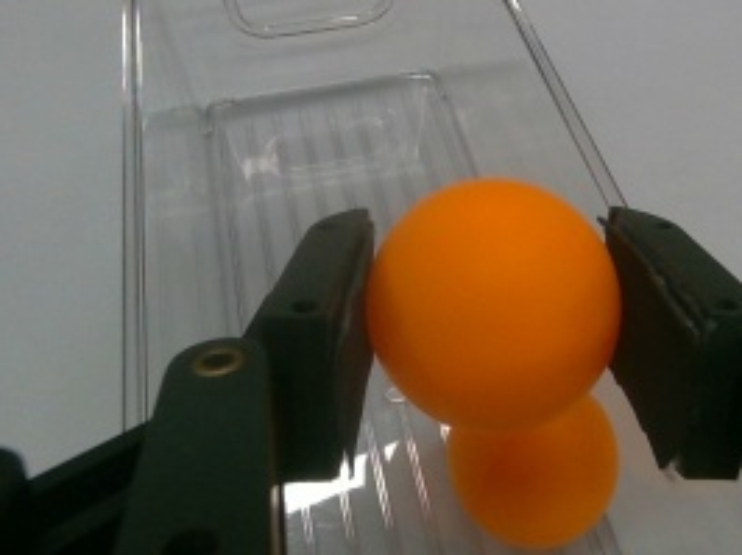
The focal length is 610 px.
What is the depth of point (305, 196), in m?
0.212
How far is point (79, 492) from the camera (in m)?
0.063
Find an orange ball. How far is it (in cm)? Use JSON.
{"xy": [492, 283], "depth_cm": 7.6}
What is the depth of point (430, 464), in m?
0.167
